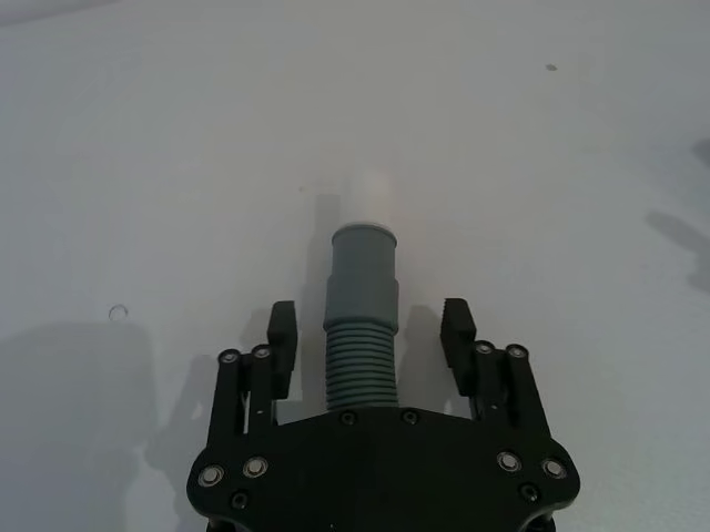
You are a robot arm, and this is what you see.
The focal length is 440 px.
Pixel (63, 241) and pixel (93, 139) differ in depth, and the closer of them is pixel (63, 241).
Of the two, pixel (72, 499) and pixel (670, 184), the farther is pixel (670, 184).
Between pixel (233, 371) and pixel (337, 436), the object deeper in the scene is pixel (233, 371).
The vector from pixel (63, 241) to pixel (72, 499) has a length of 9 centimeters.
Measured from the camera, pixel (560, 252) is 17 centimeters away.
